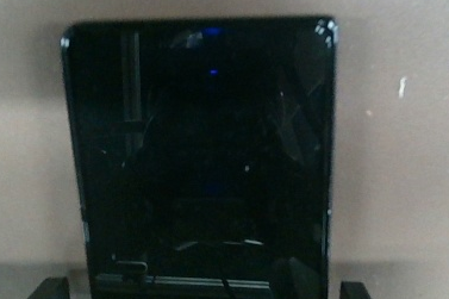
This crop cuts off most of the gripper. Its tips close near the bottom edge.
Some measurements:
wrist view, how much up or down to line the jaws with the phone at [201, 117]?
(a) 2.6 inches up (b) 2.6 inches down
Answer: a
